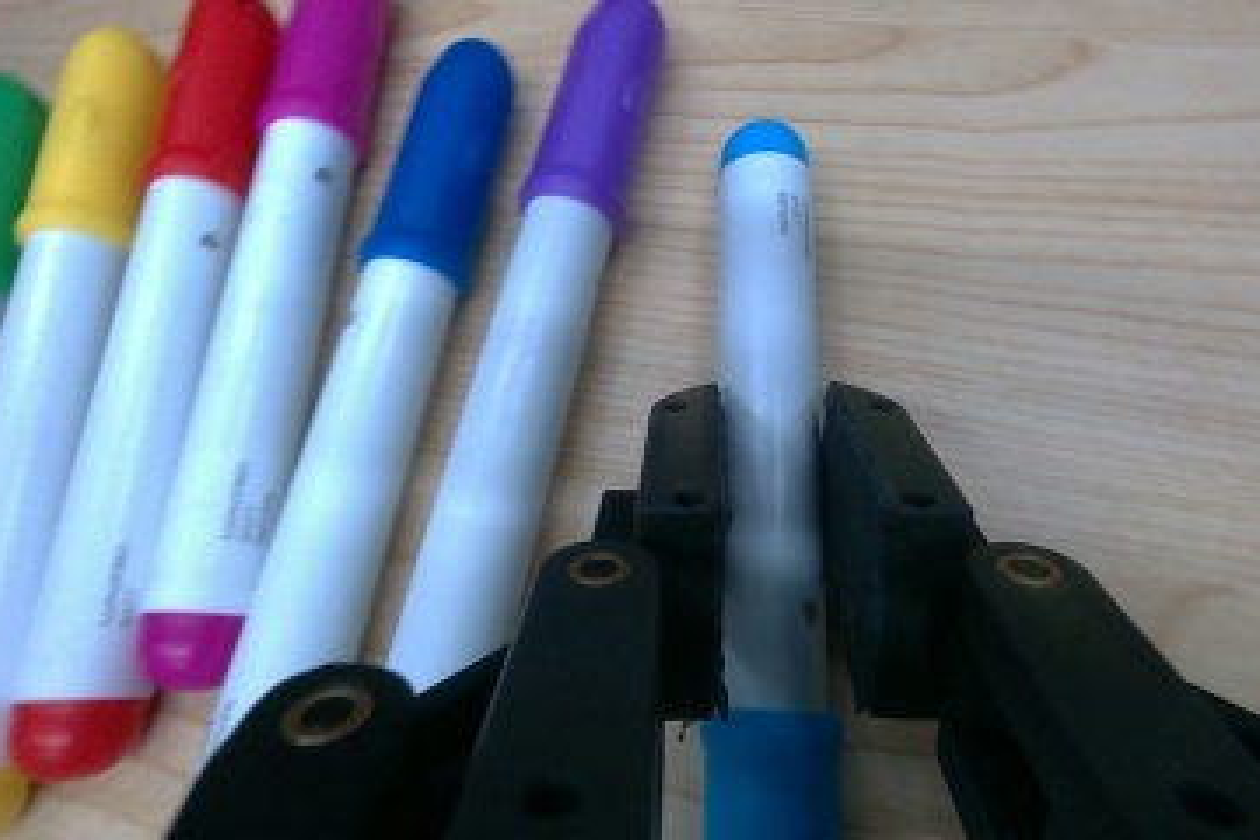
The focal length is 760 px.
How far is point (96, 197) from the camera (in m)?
0.13
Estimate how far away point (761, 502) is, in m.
0.09
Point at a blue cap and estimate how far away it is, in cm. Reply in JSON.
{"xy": [435, 201], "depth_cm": 12.0}
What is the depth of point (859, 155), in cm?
13.4
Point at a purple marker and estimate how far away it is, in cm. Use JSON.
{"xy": [246, 428], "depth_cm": 11.1}
